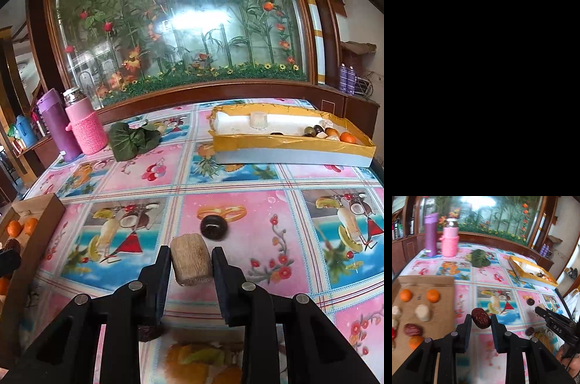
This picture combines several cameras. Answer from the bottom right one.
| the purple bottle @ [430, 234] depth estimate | 282 mm |
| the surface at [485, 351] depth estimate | 150 mm |
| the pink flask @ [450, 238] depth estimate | 312 mm |
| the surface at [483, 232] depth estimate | 1075 mm |
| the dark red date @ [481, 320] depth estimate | 116 mm |
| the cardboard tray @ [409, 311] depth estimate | 153 mm |
